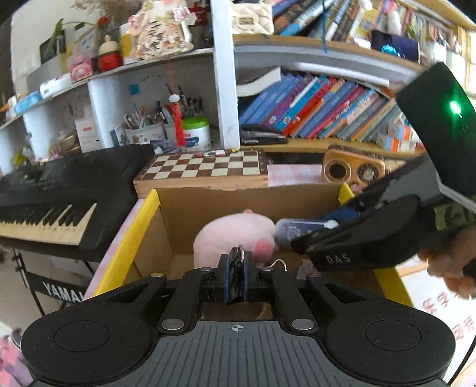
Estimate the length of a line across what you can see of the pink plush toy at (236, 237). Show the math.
Real size ~ 7.8 cm
Endpoints: (194, 241), (275, 234)
Size in pixels = sqrt((275 - 194)**2 + (241 - 234)**2) = 81 px
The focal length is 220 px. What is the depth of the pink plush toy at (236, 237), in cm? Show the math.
Distance from the camera = focal length * real size / size in pixels = 220 * 7.8 / 81 = 21.2 cm
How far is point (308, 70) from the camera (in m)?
0.47
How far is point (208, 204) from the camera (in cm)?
26.8
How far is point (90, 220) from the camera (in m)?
0.37
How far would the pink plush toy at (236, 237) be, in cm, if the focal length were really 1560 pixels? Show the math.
Distance from the camera = focal length * real size / size in pixels = 1560 * 7.8 / 81 = 150.2 cm
